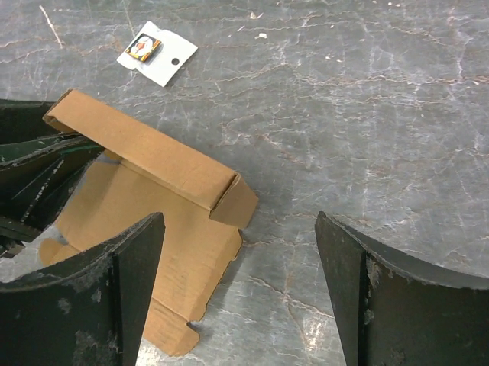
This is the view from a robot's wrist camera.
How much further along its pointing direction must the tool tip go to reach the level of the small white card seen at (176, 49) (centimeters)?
About 19.6 centimeters, forward only.
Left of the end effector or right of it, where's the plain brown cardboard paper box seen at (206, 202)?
Confirmed: left.
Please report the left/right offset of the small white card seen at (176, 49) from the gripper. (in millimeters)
Something like 59 millimeters to the left.
